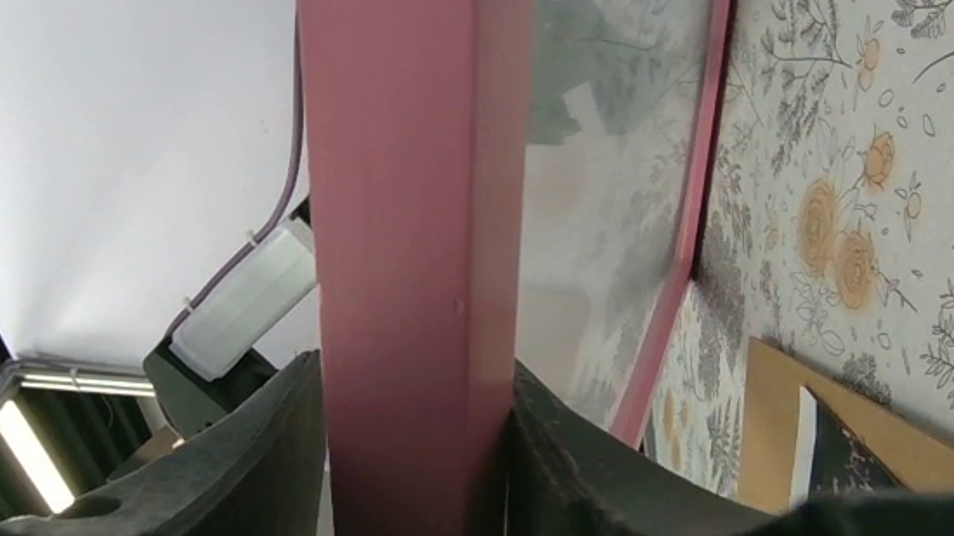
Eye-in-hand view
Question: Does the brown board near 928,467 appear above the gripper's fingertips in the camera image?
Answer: No.

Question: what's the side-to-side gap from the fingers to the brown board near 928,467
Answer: 14.0 cm right or so.

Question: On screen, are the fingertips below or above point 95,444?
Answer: The fingertips appear above point 95,444 in the picture.

